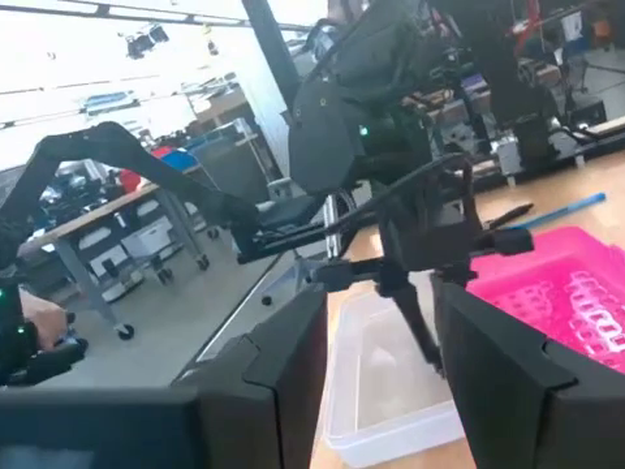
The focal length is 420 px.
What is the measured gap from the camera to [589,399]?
50mm

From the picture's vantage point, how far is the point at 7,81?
13.940 feet

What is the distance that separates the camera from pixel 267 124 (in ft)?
16.324

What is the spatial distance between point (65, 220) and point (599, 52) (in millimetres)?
5142

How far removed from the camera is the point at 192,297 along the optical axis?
401.2 cm

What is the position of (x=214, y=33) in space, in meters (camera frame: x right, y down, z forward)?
(-1.134, -2.345, 4.989)

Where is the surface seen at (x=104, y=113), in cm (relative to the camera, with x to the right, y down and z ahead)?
(-233.1, -136.2, 493.8)

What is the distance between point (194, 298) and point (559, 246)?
379.0 centimetres

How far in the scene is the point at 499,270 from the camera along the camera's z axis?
0.444m

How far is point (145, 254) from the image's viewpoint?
4163 mm

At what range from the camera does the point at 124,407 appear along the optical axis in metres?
0.035

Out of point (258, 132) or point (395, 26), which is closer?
point (395, 26)

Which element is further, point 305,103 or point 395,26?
point 395,26

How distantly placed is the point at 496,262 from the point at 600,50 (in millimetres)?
4889

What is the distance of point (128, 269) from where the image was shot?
13.448 feet

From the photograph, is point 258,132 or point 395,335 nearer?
point 395,335

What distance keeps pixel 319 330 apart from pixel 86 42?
554.1cm

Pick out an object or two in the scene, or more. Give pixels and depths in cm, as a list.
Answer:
- grey-blue pen [555,214]: 53.0 cm
